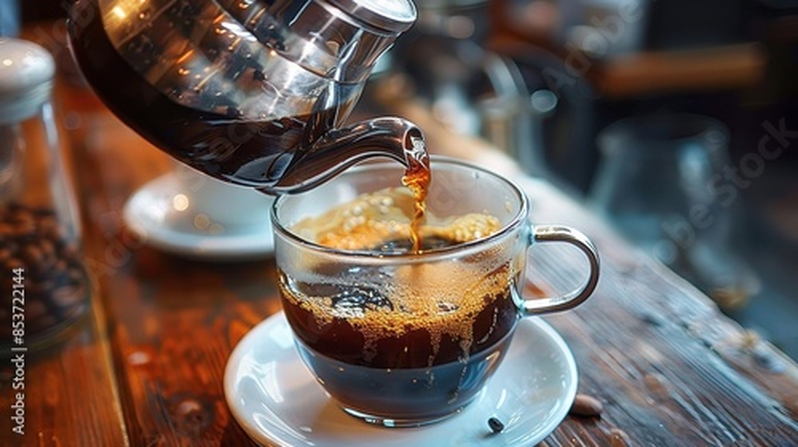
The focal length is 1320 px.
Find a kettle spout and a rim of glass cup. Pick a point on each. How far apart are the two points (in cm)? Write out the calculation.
Kettle spout: at (351, 152), depth ≈ 46.2 cm
Rim of glass cup: at (422, 254), depth ≈ 44.3 cm
Gap in the image plane ≈ 4.3 cm
Depth gap = 46.2 − 44.3 = 1.9 cm
Distance = √(gap in the image plane² + depth gap²) = √(4.3² + 1.9²) = 4.7 cm
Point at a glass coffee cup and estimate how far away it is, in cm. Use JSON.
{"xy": [406, 292], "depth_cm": 45.1}
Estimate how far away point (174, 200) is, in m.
0.664
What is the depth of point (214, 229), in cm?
63.1
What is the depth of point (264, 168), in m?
0.459
